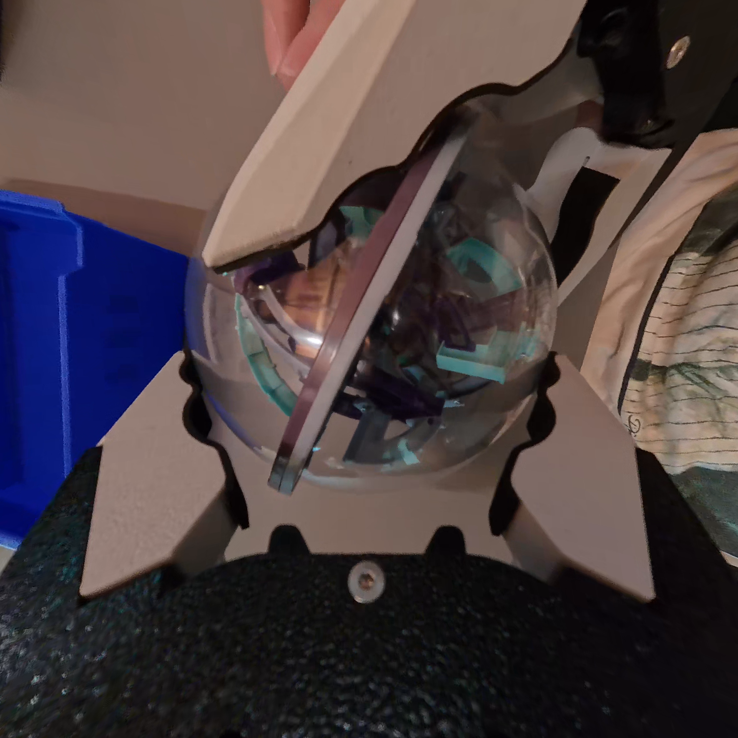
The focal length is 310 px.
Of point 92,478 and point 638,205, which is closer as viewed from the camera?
point 92,478

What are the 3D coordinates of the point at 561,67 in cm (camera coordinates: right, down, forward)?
(5.6, -8.8, 9.1)

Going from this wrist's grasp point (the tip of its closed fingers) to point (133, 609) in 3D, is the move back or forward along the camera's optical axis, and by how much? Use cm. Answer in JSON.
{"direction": "back", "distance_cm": 10.3}

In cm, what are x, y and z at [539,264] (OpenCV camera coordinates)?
(5.5, -3.4, 10.0)

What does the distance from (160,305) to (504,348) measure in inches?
9.56

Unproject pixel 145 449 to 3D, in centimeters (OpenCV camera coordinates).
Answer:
(-5.6, 2.0, 7.8)

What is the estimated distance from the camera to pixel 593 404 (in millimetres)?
94

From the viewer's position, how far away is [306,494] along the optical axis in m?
0.273

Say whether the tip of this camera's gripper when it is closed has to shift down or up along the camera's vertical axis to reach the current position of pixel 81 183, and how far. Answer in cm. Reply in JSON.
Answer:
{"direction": "up", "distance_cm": 13.9}

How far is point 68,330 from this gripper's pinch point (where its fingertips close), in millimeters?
161

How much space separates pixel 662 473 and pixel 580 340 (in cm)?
16.8

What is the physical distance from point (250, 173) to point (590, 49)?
0.291 feet

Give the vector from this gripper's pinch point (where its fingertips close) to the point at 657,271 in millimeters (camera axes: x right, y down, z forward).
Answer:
(203, -54, 66)

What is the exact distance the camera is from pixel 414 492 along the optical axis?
0.841ft

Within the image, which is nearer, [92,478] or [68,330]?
[92,478]

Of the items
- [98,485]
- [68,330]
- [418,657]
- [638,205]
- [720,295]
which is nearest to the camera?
[418,657]

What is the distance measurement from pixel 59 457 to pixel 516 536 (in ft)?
1.387

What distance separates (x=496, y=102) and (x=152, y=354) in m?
0.254

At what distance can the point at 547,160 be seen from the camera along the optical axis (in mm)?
134

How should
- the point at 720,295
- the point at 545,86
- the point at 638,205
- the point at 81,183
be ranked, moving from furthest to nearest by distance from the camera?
the point at 81,183 → the point at 720,295 → the point at 638,205 → the point at 545,86

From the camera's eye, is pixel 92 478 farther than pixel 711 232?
No

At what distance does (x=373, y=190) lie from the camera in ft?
0.274

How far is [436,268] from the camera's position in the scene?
86mm

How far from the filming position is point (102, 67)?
23.6 centimetres

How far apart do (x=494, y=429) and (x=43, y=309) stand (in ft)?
1.277

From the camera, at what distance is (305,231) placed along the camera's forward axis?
0.222ft

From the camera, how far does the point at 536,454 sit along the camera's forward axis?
0.254 feet
